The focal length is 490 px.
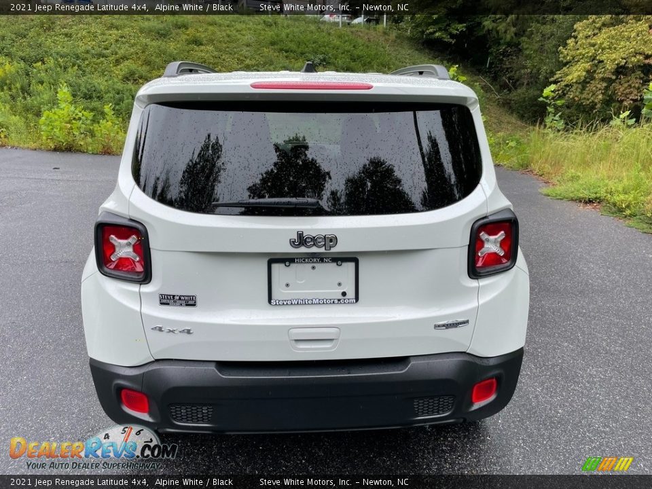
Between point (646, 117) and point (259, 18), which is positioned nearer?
point (646, 117)

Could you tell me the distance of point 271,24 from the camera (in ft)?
92.9

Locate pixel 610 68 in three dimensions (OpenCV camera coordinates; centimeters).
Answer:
(938, -579, 1611)

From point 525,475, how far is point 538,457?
0.18m

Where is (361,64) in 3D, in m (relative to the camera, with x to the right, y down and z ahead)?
(1.91, -9.64, 26.11)

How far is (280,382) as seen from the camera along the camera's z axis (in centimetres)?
192

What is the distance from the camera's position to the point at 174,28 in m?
25.3

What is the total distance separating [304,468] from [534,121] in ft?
81.4

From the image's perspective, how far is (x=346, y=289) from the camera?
1957mm

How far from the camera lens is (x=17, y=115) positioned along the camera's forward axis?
14.3 m

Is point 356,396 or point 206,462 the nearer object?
point 356,396

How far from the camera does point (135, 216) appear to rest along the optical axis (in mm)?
1900

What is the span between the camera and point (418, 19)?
3158 cm

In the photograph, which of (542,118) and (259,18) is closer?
(542,118)

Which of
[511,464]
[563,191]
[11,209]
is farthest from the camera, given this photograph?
[563,191]

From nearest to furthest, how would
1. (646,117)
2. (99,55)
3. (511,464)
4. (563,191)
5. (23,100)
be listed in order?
(511,464) < (563,191) < (646,117) < (23,100) < (99,55)

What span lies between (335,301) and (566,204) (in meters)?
7.27

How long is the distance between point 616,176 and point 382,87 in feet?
26.8

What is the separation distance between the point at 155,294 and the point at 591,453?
2324 millimetres

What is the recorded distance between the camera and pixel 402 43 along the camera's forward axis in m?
31.4

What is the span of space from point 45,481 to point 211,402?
113 centimetres

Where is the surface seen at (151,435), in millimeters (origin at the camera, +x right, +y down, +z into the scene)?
(-944, 1028, 2635)

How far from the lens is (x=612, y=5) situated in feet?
63.6
